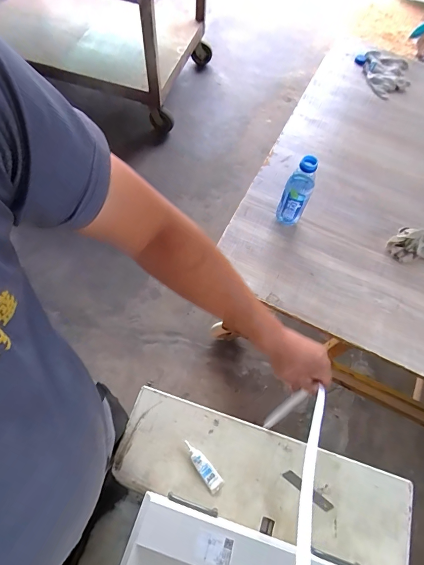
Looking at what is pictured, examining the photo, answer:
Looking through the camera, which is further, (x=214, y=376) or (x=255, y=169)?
(x=255, y=169)

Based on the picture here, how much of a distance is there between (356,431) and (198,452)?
0.977 m

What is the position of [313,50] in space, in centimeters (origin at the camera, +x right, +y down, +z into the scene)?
(53.7, -122.6, 180.6)

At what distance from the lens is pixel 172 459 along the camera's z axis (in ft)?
2.115

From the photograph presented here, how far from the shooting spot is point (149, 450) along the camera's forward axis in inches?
25.60

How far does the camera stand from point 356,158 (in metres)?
1.023

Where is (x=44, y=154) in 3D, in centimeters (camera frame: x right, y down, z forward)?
(-12.9, -9.9, 26.4)

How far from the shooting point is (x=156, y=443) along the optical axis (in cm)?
65.5

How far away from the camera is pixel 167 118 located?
1.830m

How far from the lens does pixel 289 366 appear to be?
19.77 inches

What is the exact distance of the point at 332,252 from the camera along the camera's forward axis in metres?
0.874

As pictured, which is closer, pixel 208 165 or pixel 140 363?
pixel 140 363

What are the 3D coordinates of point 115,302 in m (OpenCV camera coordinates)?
(-0.420, 0.085, 1.493)

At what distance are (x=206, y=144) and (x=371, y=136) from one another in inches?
39.84

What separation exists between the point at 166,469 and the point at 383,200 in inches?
34.11

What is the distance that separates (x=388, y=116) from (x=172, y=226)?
990mm

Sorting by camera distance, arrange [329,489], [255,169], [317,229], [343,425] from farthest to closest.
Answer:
[255,169]
[343,425]
[317,229]
[329,489]

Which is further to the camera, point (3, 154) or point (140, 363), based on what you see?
point (140, 363)

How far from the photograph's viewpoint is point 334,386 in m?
1.352

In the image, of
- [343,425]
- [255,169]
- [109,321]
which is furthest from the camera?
[255,169]

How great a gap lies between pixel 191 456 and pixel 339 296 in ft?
1.591

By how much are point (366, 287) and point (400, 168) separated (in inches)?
17.14

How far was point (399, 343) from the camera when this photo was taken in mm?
779
